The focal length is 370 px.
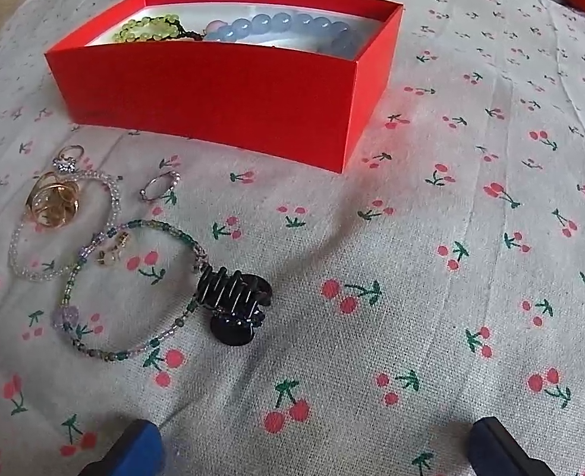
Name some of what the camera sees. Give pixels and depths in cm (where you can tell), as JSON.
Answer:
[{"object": "blue bead bracelet", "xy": [280, 25]}, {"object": "red box", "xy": [226, 94], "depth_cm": 14.9}, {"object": "dark bead bracelet", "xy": [125, 351]}]

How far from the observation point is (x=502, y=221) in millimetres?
137

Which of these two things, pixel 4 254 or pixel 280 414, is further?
pixel 4 254

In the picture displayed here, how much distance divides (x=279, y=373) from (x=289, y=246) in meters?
0.047

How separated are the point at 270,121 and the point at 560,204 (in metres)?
0.142

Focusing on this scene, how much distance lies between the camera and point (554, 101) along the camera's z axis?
20.8 centimetres

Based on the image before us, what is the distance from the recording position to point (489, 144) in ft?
0.563

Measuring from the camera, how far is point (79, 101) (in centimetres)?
18.2

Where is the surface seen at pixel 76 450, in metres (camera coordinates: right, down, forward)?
(-0.071, 0.062, 0.087)

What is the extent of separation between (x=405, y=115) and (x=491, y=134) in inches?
1.93

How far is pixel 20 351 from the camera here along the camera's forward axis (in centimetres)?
11.1

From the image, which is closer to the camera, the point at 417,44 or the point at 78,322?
the point at 78,322

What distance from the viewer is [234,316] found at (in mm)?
110

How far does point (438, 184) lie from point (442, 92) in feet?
0.288

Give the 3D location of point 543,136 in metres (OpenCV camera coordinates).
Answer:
(0.146, -0.070, 0.177)

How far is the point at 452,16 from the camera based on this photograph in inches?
10.80

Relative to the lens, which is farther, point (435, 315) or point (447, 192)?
point (447, 192)

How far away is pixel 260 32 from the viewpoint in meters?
0.175
